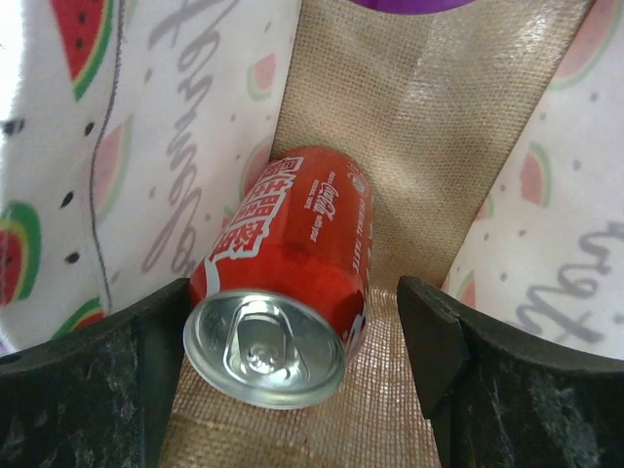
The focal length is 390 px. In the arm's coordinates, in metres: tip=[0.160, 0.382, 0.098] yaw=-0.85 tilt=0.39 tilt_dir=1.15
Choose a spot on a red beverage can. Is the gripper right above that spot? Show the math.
Red beverage can: pixel (292, 239)
Spot straight below the gripper: (296, 282)
Gap right in the image: about 0.002 m
Gap up in the image: about 0.027 m
Image right, in the arm's axes = (cos(yaw), sin(yaw)) = (cos(-0.85), sin(-0.85)) = (0.660, -0.751)
Image up, in the arm's axes = (-sin(yaw), cos(yaw)) = (0.751, 0.660)
Move = gap right * image right + gap up * image up = 0.002 * (0.660, -0.751) + 0.027 * (0.751, 0.660) = (0.022, 0.016) m
New position = tip + move = (0.160, 0.382) + (0.022, 0.016) = (0.182, 0.398) m
Distance to move = sqrt(0.022^2 + 0.016^2) = 0.027 m
Lined up (within 0.02 m)? 0.027 >= 0.02, so no
